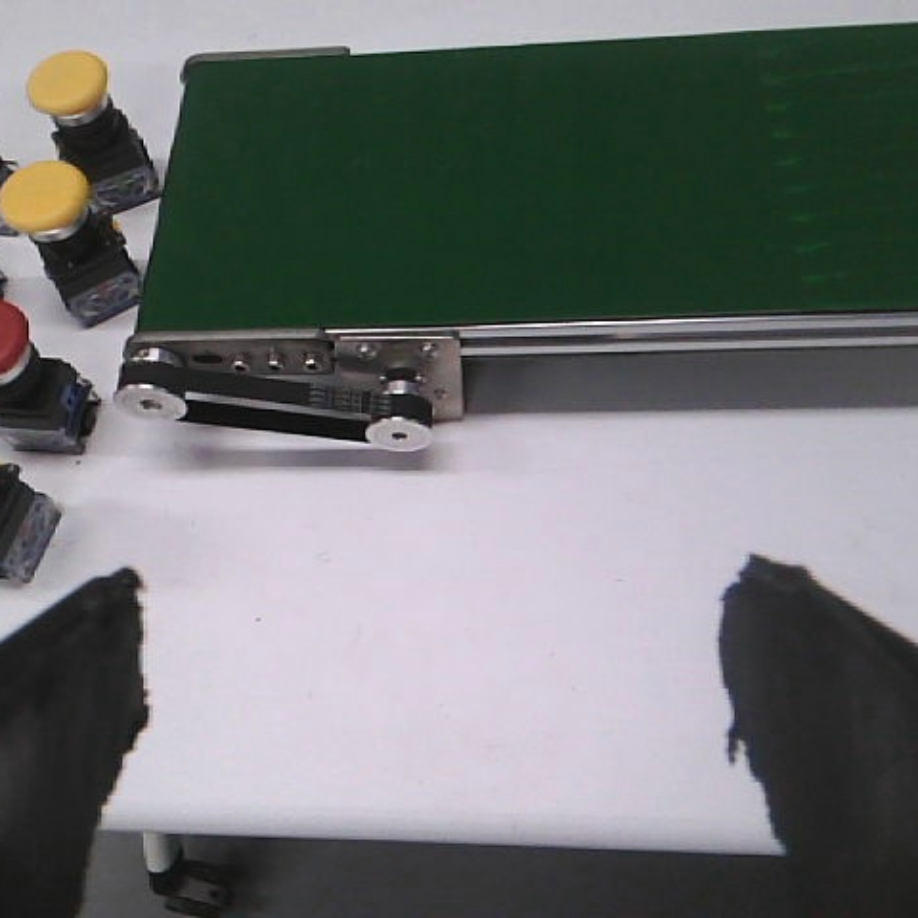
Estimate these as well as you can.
Width-wise, the yellow button seen at <65, 85> comes in at 3.6 cm.
